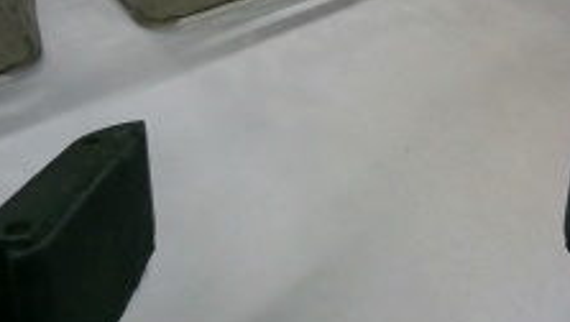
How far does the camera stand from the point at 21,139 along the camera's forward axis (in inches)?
7.00

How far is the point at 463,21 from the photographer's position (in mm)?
266

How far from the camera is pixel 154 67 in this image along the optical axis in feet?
0.682

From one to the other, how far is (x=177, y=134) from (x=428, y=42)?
0.127 metres

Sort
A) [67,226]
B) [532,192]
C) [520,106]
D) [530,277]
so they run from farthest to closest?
[520,106] > [532,192] > [530,277] > [67,226]

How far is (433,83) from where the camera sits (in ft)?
0.762

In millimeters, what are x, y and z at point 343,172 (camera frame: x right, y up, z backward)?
(21, -4, -193)

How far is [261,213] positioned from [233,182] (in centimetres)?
1.4

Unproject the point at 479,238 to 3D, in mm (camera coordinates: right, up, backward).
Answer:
(65, -26, -185)

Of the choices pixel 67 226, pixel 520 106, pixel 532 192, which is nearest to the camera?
pixel 67 226

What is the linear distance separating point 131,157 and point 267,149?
0.103 metres

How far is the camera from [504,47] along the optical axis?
25.9cm

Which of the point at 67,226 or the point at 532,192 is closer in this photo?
the point at 67,226

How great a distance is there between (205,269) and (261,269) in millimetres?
16

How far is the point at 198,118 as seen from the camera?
19.6 centimetres

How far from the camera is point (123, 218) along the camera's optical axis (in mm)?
90

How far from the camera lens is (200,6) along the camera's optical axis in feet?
0.741

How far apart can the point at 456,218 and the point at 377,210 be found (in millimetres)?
28

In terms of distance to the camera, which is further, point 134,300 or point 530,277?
point 530,277

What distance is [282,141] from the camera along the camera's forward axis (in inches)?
7.74

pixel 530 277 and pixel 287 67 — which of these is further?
pixel 287 67

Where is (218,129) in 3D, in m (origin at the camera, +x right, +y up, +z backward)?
(-0.023, 0.011, -0.195)

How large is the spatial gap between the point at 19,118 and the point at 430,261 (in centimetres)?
13.9
